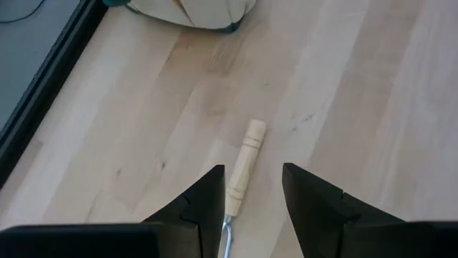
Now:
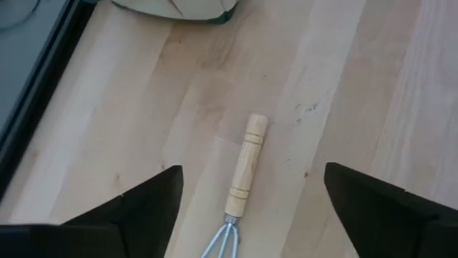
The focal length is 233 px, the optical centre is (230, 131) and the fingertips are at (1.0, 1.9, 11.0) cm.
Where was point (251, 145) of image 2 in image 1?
[249, 149]
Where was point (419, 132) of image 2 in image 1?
[407, 144]
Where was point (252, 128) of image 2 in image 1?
[251, 133]
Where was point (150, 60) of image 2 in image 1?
[157, 64]
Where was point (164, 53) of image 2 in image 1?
[172, 57]
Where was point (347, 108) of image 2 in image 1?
[341, 120]
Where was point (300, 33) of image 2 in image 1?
[301, 46]
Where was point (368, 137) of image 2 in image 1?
[360, 146]
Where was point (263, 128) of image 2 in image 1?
[262, 133]
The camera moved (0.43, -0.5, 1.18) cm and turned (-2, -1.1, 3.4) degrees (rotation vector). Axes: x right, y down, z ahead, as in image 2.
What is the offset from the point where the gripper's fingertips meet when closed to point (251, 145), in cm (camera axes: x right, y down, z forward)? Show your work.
Match in image 1: (249, 149)
Lens distortion: small
Corrected for the turn = (249, 149) rotated by (2, 1.1, -3.4) degrees = (254, 140)
Parallax in y = 140 - 145 = -5 px, too small to triangulate
Depth by eye ≈ 20.7 cm
Right of the camera = (x - centre x) * depth / focal length = (251 - 230) * 20.7 / 233 = 1.9 cm
Down from the camera = (y - centre y) * depth / focal length = (145 - 131) * 20.7 / 233 = 1.2 cm
From the fingertips = (right, down, depth) - fingertips = (1.9, 1.2, 20.7) - (1.0, 1.9, 11.0) = (0.9, -0.7, 9.7) cm
If I closed now, would that point be between the fingertips? no
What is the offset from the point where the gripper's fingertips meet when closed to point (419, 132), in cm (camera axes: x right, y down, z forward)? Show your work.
Match in image 1: (407, 144)
Lens distortion: small
Corrected for the turn = (407, 144) rotated by (2, 1.1, -3.4) degrees = (414, 125)
Parallax in y = 125 - 132 = -7 px, too small to triangulate
Depth by eye ≈ 19.7 cm
Right of the camera ≈ 16.2 cm
Down from the camera ≈ 0.1 cm
From the fingertips = (right, down, depth) - fingertips = (16.2, 0.1, 19.7) - (1.0, 1.9, 11.0) = (15.2, -1.8, 8.7) cm
If I closed now, would that point be between the fingertips? no
